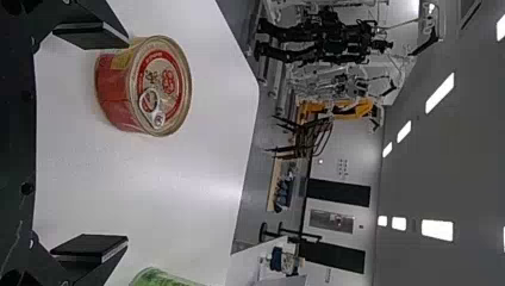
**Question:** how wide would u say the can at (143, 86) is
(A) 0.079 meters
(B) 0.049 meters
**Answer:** (A) 0.079 meters

